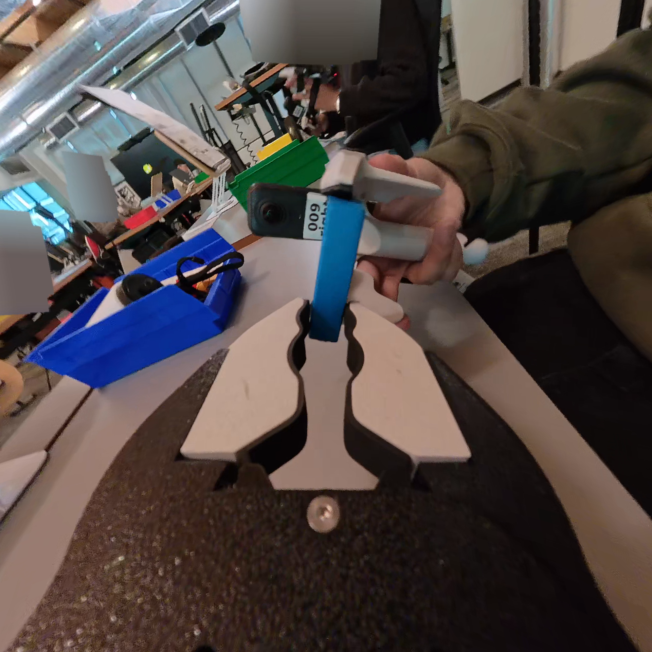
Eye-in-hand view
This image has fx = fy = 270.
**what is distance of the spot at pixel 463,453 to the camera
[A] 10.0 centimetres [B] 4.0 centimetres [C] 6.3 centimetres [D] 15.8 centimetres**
[C]

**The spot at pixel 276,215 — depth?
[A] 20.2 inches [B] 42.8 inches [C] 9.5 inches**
[C]

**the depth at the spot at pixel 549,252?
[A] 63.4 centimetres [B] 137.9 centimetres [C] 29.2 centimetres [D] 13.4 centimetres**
[C]

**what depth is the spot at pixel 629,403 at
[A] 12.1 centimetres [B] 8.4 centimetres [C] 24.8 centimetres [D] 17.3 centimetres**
[D]

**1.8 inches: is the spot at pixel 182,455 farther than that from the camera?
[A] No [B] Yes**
[B]

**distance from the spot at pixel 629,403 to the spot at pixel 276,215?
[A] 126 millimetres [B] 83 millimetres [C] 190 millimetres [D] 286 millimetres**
[D]

